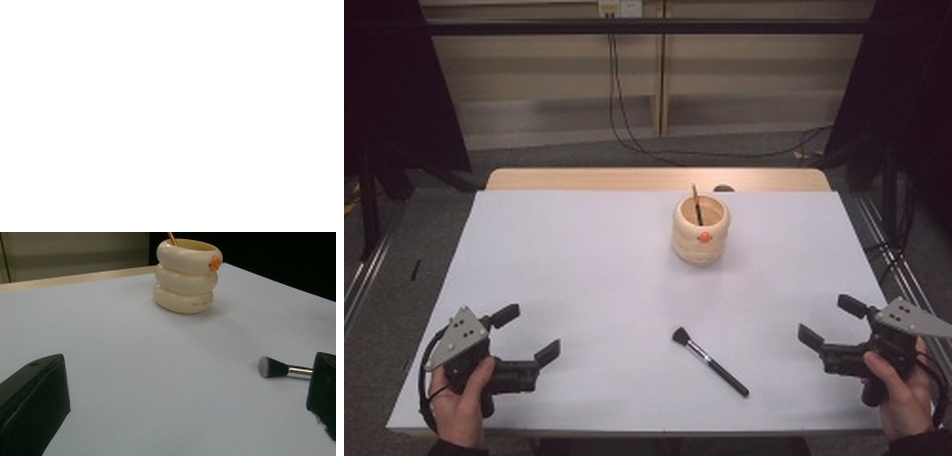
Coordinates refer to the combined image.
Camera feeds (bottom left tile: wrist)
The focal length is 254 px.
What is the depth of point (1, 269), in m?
1.354
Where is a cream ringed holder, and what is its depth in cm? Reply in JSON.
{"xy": [186, 276], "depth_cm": 36.9}
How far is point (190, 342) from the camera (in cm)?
33.5
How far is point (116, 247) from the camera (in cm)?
171.3
